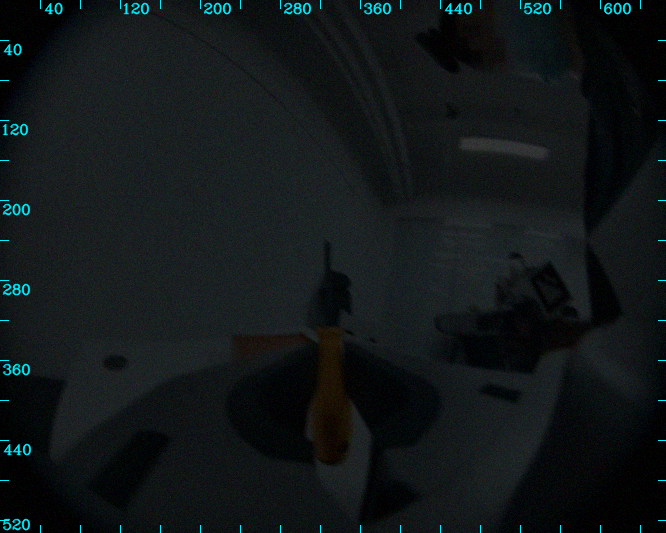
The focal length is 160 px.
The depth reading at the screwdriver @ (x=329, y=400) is 0.087 meters.
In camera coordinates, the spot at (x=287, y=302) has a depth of 1.072 meters.
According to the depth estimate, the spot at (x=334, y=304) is 1.377 meters from the camera.
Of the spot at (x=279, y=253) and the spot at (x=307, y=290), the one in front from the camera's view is the spot at (x=279, y=253).
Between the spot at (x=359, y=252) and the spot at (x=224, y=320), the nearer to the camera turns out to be the spot at (x=224, y=320).
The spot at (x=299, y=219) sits 1.083 meters from the camera.
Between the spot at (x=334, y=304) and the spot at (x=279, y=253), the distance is 0.687 meters.
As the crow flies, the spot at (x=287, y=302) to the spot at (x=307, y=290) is 0.214 meters.
